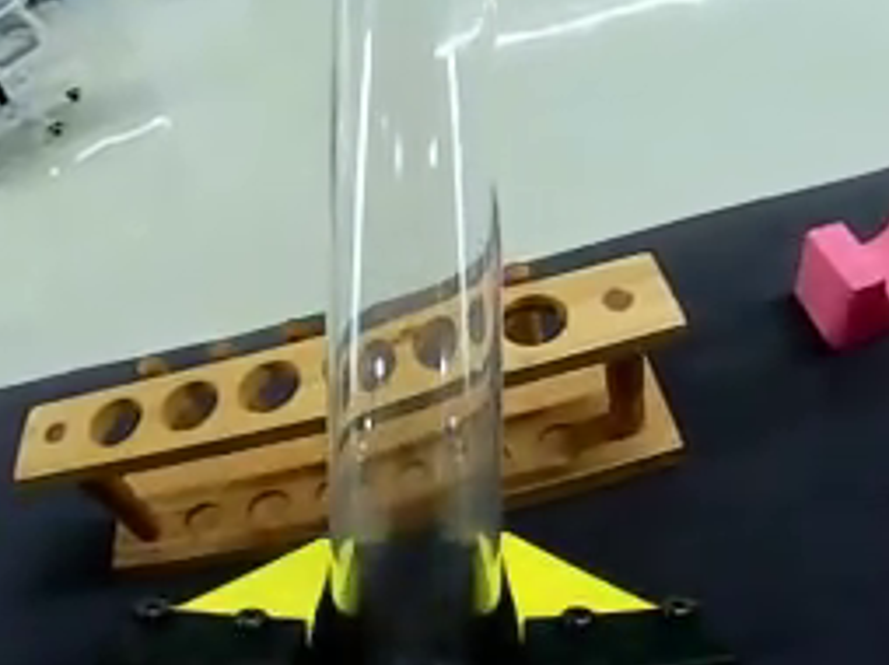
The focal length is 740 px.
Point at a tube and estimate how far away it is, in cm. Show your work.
Pixel: (407, 460)
Edges: (330, 484), (498, 484)
Apparent size = 498 − 330 = 168 px
True size ≈ 2.5 cm
Depth = focal length × true size / apparent size = 740 × 2.5 / 168 = 11.0 cm
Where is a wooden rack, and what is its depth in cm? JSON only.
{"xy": [145, 449], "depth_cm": 22.8}
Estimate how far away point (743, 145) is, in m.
1.732
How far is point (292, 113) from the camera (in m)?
2.300
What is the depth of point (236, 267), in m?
1.769
